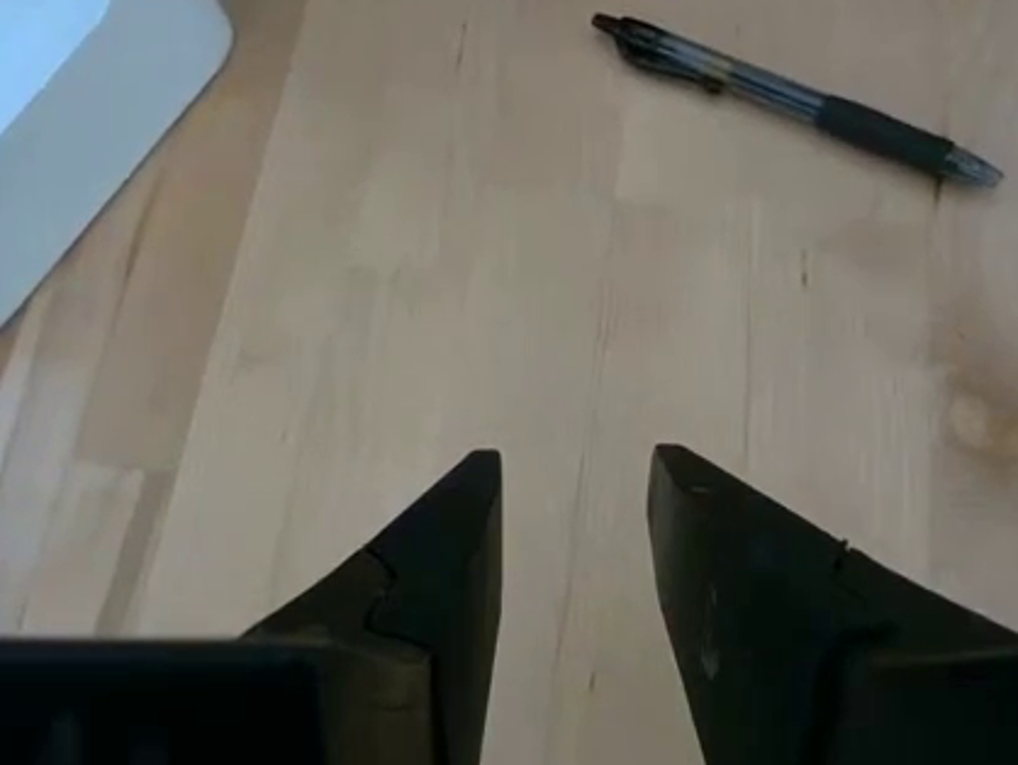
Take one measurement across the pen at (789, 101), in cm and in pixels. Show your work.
Actual span: about 13.9 cm
Edge pixels: (596, 28), (997, 180)
Apparent span = sqrt((997 - 596)^2 + (180 - 28)^2) = 429 px
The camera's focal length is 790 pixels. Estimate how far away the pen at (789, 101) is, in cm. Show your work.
Depth = focal length * actual span / apparent span = 790 * 13.9 / 429 = 25.6 cm
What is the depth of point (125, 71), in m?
0.300
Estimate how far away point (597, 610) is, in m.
0.223
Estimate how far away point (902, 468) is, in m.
0.213
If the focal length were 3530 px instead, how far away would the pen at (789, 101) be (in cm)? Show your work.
Depth = focal length * actual span / apparent span = 3530 * 13.9 / 429 = 114.4 cm
